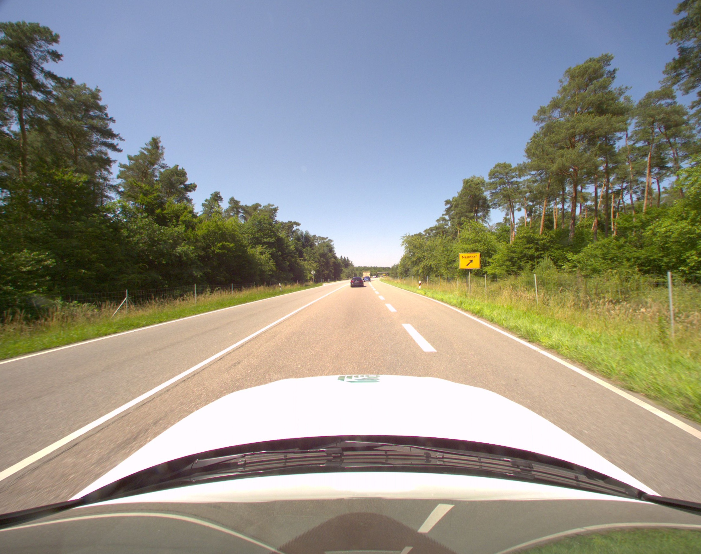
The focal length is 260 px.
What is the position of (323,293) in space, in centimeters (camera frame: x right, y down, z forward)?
(-292, 163, 2376)

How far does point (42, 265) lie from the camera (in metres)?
13.1

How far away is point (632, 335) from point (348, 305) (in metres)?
9.95

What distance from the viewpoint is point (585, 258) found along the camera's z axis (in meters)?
20.2

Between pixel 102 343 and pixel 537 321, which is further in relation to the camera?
pixel 537 321

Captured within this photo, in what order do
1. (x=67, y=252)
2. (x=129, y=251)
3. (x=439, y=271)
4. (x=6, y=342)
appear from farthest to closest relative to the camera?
1. (x=439, y=271)
2. (x=129, y=251)
3. (x=67, y=252)
4. (x=6, y=342)

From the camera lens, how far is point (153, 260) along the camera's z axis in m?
23.2

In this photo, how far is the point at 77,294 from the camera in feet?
49.9

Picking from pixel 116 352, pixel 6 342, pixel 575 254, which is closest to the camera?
pixel 116 352

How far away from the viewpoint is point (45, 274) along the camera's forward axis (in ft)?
45.3

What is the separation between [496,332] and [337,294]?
15.8 metres

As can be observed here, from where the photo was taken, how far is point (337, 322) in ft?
28.0

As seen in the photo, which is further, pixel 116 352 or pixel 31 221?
pixel 31 221

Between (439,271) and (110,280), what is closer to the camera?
(110,280)

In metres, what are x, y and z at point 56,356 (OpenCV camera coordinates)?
(-6.05, 1.63, 5.31)

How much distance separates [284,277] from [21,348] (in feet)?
123

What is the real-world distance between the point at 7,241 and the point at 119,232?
5582 millimetres

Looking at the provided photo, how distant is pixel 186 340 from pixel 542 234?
32.2 m

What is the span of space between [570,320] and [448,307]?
4807 millimetres

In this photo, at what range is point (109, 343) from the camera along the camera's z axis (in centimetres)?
626

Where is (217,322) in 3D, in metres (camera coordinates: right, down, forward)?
(-4.72, 1.57, 8.99)

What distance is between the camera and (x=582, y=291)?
10.5m

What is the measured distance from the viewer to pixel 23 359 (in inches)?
203
